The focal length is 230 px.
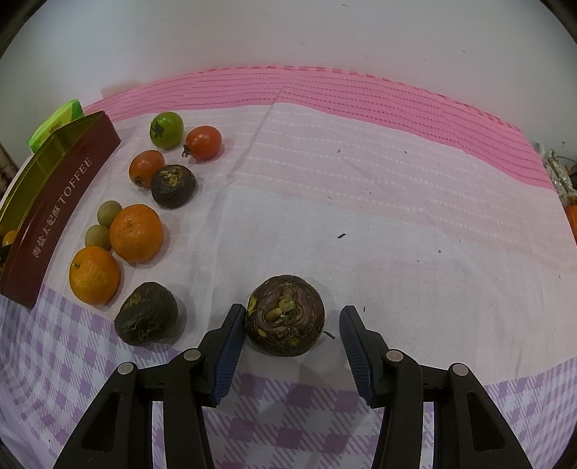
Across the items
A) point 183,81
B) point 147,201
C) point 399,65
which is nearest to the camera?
point 147,201

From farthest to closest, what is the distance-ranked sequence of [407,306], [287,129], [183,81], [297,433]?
[183,81]
[287,129]
[407,306]
[297,433]

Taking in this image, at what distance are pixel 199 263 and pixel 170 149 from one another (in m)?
0.138

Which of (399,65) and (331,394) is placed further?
(399,65)

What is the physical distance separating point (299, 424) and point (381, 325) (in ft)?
0.239

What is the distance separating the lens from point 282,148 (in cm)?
19.2

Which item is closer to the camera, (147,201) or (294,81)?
(147,201)

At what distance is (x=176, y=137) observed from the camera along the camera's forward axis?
0.195 meters

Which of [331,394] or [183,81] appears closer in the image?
[331,394]

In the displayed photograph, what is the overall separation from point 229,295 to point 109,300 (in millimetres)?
92

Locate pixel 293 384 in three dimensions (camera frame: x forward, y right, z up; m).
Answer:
(0.105, 0.002, -0.079)

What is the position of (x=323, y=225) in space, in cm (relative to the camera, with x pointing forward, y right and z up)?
(15.4, 2.3, 0.6)

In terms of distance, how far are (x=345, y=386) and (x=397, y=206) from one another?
0.131m

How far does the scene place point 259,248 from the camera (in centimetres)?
14.4

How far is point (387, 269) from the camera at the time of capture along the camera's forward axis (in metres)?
0.138

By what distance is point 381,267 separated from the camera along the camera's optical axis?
0.139 meters

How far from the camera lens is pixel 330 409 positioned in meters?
0.098

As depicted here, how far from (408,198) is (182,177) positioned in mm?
175

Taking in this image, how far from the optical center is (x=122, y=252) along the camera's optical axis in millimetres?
123

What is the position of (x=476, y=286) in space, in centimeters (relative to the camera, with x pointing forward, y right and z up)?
(13.0, 14.0, -3.6)

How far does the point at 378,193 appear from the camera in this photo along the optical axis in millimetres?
170

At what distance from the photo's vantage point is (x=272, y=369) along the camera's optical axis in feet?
0.357

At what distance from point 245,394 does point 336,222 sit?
120 millimetres
